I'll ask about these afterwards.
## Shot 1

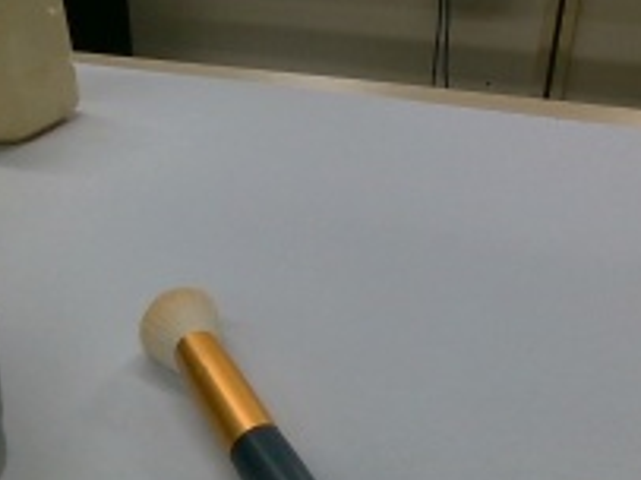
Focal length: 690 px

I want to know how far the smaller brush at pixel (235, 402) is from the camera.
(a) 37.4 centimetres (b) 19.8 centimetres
b

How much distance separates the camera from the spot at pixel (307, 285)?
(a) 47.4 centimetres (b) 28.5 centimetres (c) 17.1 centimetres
b

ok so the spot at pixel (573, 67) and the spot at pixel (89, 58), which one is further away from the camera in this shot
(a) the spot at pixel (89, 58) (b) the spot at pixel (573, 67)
b

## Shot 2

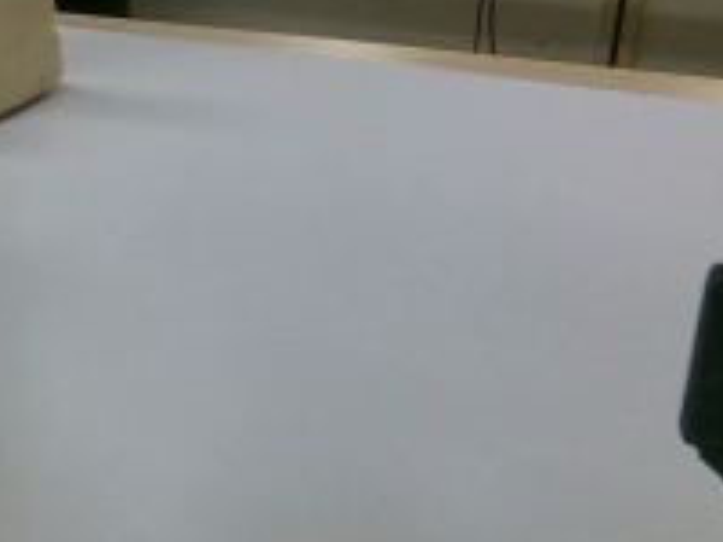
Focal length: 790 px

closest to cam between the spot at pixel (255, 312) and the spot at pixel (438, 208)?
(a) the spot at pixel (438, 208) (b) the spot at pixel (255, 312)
b

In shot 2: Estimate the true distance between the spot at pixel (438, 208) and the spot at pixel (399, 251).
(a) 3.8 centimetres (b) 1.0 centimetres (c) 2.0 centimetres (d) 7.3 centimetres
a

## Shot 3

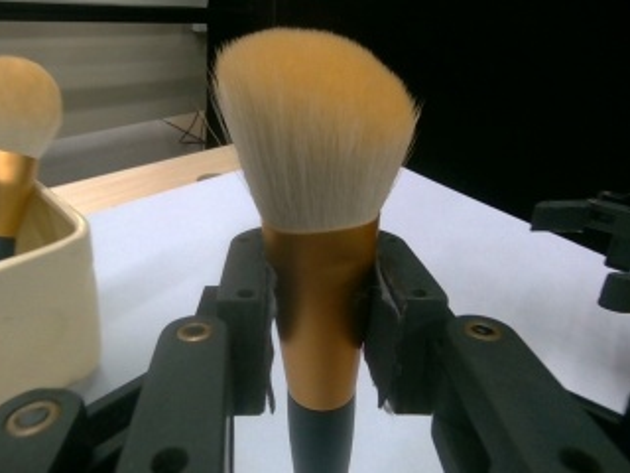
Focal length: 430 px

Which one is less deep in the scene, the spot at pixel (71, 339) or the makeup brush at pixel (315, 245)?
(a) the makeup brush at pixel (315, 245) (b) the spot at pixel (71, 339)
a

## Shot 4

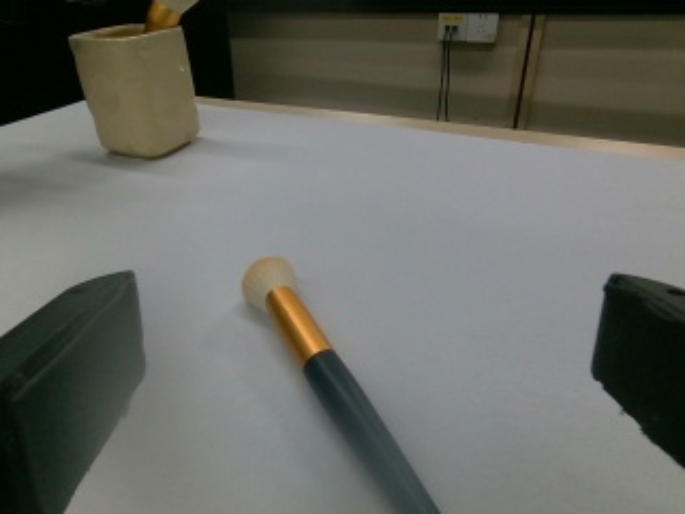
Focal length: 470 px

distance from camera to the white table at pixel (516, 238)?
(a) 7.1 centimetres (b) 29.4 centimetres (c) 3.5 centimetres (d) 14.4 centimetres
b

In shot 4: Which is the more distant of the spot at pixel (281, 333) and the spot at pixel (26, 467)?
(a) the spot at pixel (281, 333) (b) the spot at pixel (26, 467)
a

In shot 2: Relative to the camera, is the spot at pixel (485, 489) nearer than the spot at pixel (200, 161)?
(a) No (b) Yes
b

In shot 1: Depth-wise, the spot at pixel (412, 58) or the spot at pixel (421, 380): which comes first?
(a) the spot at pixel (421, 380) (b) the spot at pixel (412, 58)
a

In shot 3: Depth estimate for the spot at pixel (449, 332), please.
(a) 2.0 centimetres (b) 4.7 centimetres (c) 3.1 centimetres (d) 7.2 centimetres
d

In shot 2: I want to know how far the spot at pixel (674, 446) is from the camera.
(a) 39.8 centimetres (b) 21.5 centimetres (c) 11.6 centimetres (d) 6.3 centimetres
b

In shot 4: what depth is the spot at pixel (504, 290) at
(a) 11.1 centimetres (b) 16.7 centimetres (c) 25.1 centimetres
c

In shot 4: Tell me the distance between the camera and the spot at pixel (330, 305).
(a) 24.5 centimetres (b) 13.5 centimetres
a

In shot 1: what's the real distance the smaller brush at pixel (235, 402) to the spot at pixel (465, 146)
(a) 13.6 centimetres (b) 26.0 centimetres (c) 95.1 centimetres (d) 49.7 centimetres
b

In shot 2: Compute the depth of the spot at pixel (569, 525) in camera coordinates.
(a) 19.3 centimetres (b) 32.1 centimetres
a

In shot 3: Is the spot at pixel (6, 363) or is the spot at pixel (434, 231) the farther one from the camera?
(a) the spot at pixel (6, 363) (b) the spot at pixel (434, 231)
b

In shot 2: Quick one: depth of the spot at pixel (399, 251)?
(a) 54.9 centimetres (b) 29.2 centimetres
b

